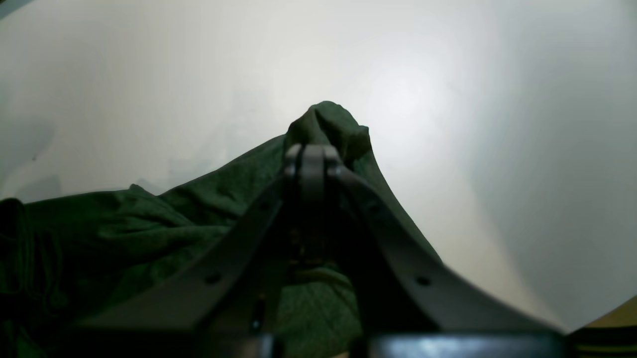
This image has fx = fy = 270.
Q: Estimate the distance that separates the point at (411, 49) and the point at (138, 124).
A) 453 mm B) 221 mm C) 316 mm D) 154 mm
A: C
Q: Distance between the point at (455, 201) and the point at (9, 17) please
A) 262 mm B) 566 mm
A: B
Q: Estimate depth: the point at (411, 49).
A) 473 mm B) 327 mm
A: B
